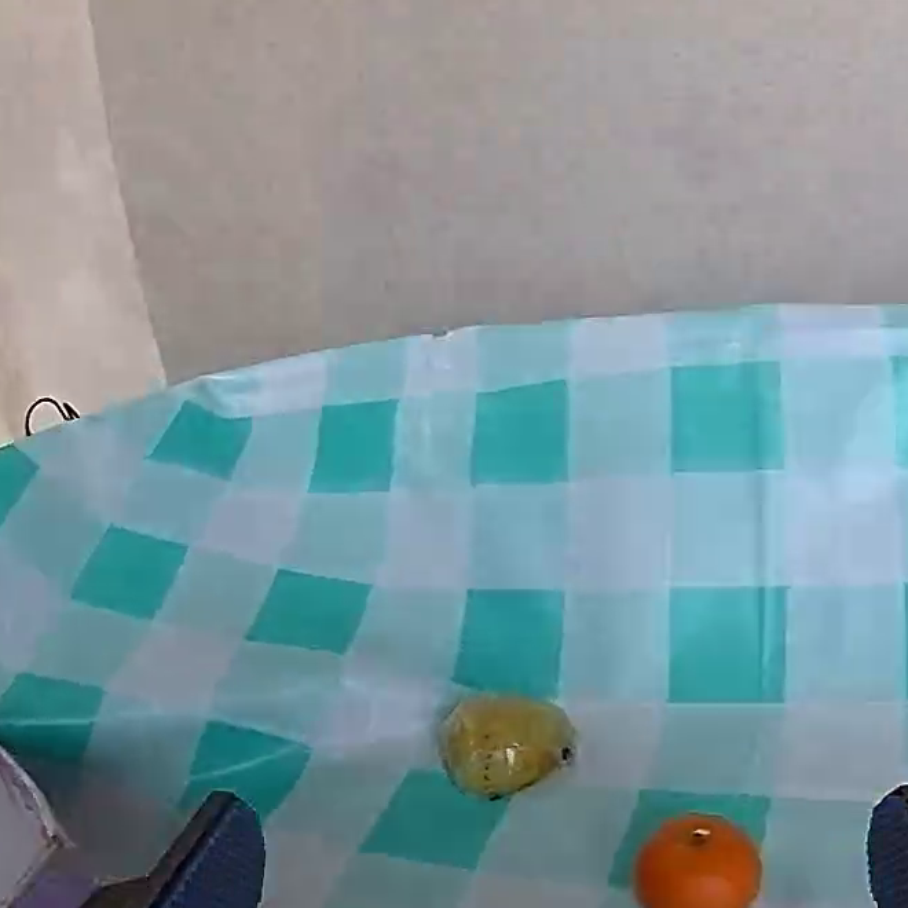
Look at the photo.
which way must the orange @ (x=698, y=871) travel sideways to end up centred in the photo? Left
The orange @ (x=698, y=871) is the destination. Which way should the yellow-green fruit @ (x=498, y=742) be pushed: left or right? Right
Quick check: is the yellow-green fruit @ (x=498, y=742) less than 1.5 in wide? No
